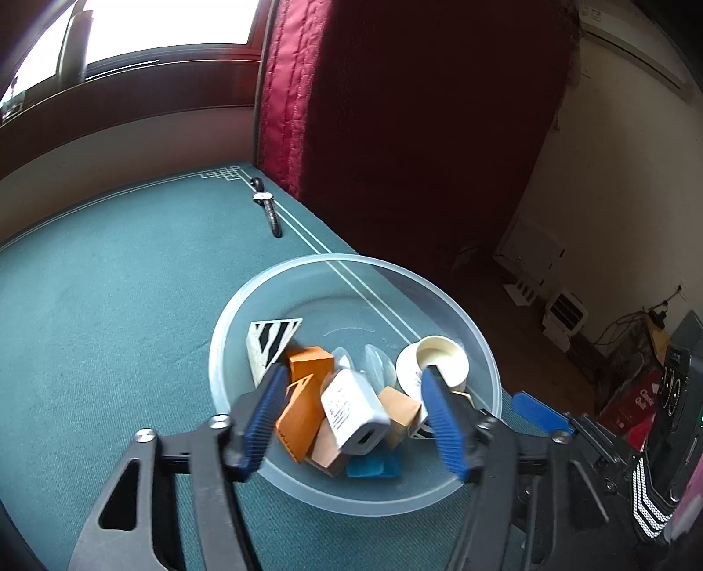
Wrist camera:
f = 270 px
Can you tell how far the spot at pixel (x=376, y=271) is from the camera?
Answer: 28.1 centimetres
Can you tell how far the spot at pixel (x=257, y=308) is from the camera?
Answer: 21.1 centimetres
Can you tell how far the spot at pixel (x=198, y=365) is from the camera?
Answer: 18.0 centimetres
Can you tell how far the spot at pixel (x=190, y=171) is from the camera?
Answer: 42.0 centimetres
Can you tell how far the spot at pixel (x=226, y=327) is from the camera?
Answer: 17.4 centimetres
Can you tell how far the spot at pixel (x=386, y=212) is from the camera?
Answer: 56.6 centimetres
